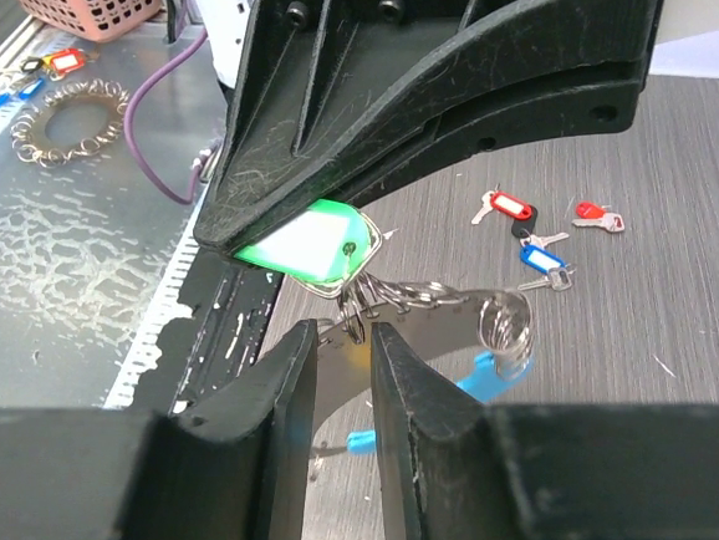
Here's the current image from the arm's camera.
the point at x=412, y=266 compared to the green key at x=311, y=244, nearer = The green key at x=311, y=244.
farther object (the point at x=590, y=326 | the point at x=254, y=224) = The point at x=590, y=326.
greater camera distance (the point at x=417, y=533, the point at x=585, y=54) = The point at x=585, y=54.
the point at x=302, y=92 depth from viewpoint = 0.14 meters.
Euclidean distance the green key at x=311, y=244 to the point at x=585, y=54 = 0.08 meters.
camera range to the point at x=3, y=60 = 0.76 meters.
